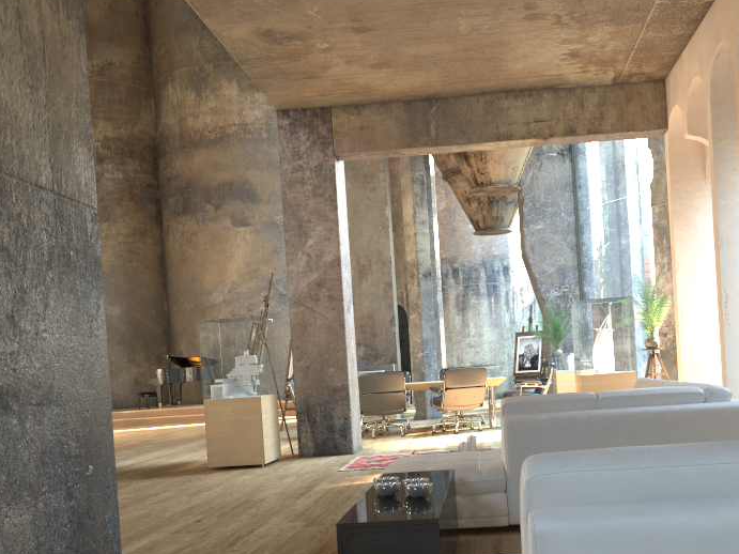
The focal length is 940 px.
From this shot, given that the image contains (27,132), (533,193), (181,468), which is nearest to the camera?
(27,132)

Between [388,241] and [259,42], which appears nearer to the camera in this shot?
[259,42]

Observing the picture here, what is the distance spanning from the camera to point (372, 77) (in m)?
9.75

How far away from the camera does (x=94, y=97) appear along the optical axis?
25.8m

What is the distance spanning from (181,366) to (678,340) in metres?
16.0

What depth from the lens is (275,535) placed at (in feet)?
17.5

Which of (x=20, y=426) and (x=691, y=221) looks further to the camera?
(x=691, y=221)

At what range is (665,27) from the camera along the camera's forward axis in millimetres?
8653

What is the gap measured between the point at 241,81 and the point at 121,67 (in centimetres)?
365

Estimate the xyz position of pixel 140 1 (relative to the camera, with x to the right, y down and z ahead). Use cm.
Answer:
(-617, -740, 2715)

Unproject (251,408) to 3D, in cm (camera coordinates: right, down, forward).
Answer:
(-119, 134, 958)

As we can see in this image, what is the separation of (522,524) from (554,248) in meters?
15.2

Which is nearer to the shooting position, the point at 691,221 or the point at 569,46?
the point at 569,46

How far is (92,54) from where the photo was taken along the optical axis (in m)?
26.0

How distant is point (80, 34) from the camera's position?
13.2ft

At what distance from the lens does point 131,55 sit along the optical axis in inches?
1048

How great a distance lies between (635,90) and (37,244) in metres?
8.19

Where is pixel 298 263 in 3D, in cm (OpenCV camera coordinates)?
(-78, -14, 1060)

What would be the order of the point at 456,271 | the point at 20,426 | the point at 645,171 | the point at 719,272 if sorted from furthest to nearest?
the point at 645,171 > the point at 456,271 > the point at 719,272 > the point at 20,426

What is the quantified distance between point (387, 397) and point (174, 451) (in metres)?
2.93

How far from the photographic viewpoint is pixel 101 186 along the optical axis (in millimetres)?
25607

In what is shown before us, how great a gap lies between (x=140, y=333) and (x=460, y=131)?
17035 millimetres

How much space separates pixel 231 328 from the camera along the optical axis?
45121 mm
